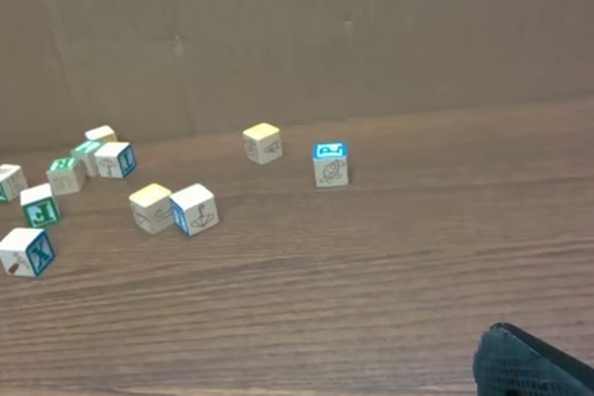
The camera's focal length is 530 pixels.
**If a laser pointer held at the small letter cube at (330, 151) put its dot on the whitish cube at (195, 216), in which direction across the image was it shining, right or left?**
left

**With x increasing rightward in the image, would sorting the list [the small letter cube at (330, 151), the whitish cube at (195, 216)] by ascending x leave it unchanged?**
no

